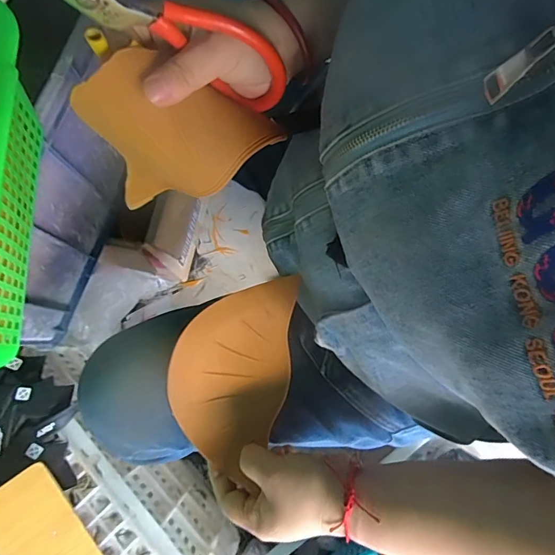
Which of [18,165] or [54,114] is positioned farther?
[54,114]

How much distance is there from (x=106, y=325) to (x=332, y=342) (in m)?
0.545

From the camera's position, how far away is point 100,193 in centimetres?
55.2

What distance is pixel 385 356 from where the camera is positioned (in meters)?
0.287

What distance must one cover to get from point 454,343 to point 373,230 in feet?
0.226

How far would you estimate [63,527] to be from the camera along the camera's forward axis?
51.3 cm

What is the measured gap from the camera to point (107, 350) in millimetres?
426

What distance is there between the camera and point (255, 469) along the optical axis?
0.324m

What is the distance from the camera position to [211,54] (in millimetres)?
244

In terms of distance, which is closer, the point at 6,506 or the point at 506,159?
the point at 506,159

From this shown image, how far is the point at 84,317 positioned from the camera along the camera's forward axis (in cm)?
73.6

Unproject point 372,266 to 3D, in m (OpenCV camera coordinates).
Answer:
(0.051, -0.006, 0.219)

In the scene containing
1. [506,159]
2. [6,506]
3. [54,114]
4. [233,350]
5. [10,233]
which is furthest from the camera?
[6,506]

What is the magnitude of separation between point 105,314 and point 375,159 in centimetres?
65.2

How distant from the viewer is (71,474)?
0.552m

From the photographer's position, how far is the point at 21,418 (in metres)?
0.546

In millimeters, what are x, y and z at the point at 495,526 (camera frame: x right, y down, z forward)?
(140, 159, 269)

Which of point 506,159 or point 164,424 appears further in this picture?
point 164,424

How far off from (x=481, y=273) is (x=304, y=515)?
236mm

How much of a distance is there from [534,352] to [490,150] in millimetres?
82

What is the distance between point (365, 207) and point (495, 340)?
9.0 cm

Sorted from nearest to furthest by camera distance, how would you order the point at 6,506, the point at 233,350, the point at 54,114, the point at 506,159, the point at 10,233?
the point at 506,159
the point at 10,233
the point at 233,350
the point at 54,114
the point at 6,506

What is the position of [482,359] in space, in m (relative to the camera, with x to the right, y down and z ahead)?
(0.083, 0.032, 0.163)
